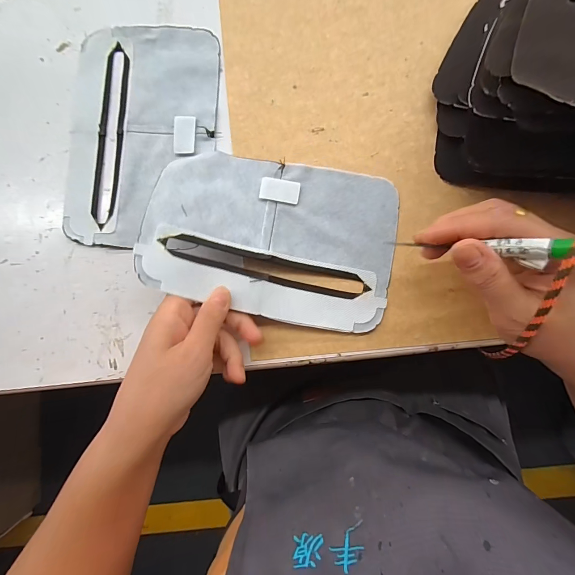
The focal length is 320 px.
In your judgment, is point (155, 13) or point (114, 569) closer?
point (114, 569)

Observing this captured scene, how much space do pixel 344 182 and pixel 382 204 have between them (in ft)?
0.120

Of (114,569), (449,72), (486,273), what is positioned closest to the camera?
(486,273)

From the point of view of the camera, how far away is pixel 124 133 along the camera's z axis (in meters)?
0.278

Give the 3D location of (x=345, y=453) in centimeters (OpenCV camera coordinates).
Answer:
(4.3, 12.3, 23.6)

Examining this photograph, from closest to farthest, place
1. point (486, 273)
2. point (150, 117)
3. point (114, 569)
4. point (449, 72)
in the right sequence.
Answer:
point (486, 273), point (114, 569), point (449, 72), point (150, 117)

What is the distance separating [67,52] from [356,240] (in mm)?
313

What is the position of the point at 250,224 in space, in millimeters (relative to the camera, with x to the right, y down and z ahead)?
(-30, -52, 261)

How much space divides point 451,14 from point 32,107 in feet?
1.225

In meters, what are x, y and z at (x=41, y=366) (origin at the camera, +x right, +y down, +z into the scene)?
(-0.213, 0.068, 0.277)

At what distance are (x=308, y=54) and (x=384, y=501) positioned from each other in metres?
0.343

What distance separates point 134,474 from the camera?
0.650 feet

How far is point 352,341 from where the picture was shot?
26.1 centimetres

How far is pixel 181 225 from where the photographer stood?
0.244 metres

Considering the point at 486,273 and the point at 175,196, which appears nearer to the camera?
the point at 486,273

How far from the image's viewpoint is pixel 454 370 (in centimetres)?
39.6

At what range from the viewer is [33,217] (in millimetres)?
282

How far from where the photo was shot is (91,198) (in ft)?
0.919

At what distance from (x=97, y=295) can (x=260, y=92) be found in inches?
8.95

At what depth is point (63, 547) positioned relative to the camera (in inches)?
7.51

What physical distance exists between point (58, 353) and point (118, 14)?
1.006ft

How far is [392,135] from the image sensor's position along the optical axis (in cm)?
26.9
